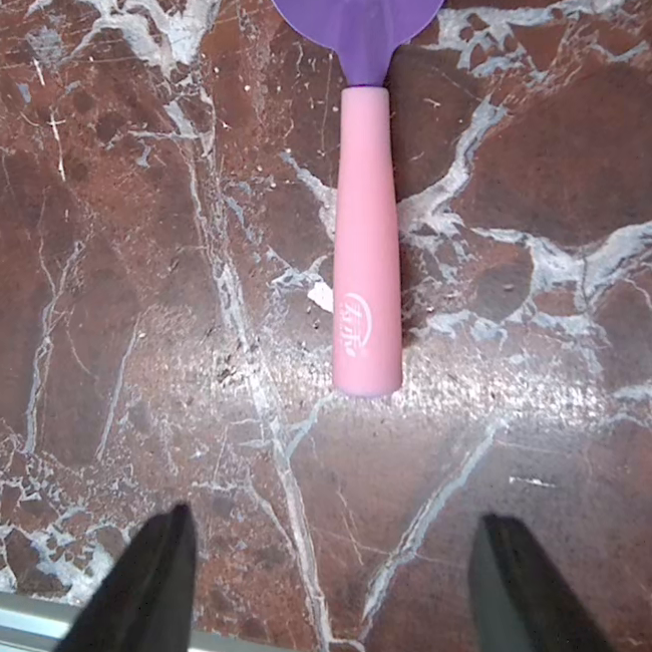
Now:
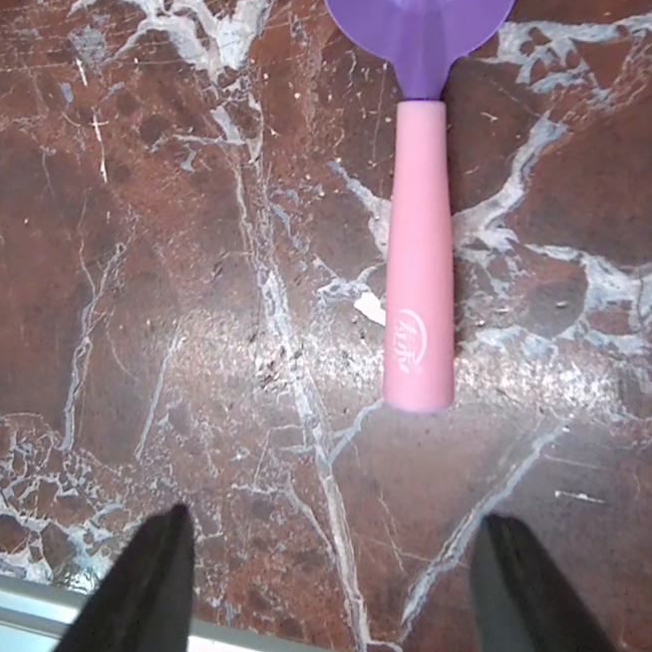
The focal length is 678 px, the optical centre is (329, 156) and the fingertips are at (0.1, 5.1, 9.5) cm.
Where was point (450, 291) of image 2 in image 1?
[396, 276]
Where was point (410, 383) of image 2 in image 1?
[357, 367]
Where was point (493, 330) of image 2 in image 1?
[443, 315]
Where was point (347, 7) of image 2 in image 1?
out of view
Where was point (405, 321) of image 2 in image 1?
[351, 305]
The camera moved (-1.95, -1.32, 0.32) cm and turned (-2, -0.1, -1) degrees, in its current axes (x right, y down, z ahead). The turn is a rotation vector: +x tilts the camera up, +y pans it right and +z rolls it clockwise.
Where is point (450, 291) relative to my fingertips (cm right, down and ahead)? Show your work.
Same point in image 1: (396, 276)
Lens distortion: small
With the camera's turn undone = (396, 276) rotated by (2, 0.1, 1) degrees = (395, 253)
Shift in x = 395 - 450 = -55 px
Pixels from centre = 395 - 329 = 66 px
Depth = (focal length × move right - pixels from centre × move ahead) / shift = (678 × (-1.95) - 66 × 0.32) / (-55) = (-1322.1 - 21.12) / (-55) = -1343.22 / (-55) = 24.4 cm
Right of the camera ≈ 4.4 cm
Down from the camera ≈ 4.5 cm
Offset = (right, down, depth) - fingertips = (4.4, 4.5, 24.4) - (0.1, 5.1, 9.5) = (4.3, -0.6, 14.9) cm
Would the fingertips close on that exact spot? no
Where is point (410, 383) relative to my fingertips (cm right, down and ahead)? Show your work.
Same point in image 1: (357, 367)
Lens distortion: small
With the camera's turn undone = (357, 367) rotated by (2, 0.1, 1) degrees = (354, 342)
Shift in x = 354 - 410 = -56 px
Pixels from centre = 354 - 329 = 25 px
Depth = (focal length × move right - pixels from centre × move ahead) / shift = (678 × (-1.95) - 25 × 0.32) / (-56) = (-1322.1 - 8) / (-56) = -1330.1 / (-56) = 23.8 cm
Right of the camera ≈ 2.9 cm
Down from the camera ≈ 7.4 cm
Offset = (right, down, depth) - fingertips = (2.9, 7.4, 23.8) - (0.1, 5.1, 9.5) = (2.8, 2.3, 14.3) cm
Would the fingertips close on that exact spot? no
